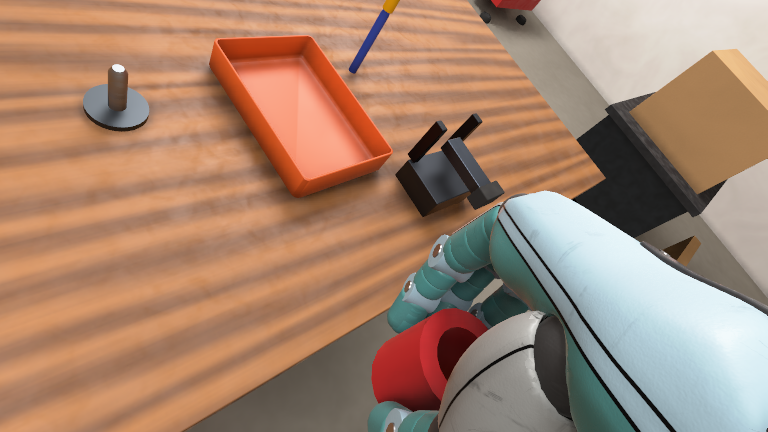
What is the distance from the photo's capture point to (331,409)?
1.298m

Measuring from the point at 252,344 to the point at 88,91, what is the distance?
1.211 feet

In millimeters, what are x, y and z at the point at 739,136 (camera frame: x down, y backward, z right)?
(-356, -1870, 1593)

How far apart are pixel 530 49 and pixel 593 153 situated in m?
1.803

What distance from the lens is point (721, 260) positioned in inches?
133.71

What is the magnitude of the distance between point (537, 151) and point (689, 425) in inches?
40.46

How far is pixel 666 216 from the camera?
2072mm

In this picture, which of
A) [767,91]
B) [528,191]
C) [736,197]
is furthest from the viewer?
[736,197]

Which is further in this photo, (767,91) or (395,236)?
(767,91)

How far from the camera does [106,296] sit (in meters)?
0.421

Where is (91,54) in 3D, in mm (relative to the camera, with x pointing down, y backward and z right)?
(-212, -549, -384)

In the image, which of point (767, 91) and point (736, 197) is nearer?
point (767, 91)

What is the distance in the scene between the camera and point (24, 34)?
0.517 metres

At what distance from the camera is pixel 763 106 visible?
1.788 meters

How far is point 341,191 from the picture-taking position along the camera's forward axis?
2.111 feet

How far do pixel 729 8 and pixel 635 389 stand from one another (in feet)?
14.214

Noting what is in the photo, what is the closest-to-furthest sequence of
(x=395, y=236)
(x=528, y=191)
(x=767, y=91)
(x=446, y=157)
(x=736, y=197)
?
(x=395, y=236)
(x=446, y=157)
(x=528, y=191)
(x=767, y=91)
(x=736, y=197)

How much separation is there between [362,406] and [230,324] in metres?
1.019

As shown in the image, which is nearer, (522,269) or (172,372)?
(522,269)

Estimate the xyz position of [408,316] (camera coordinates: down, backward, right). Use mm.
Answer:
(46, -191, 11)

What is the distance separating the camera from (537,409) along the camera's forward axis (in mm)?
89

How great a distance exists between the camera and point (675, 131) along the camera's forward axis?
2.033 meters

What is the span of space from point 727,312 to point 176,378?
1.504 ft
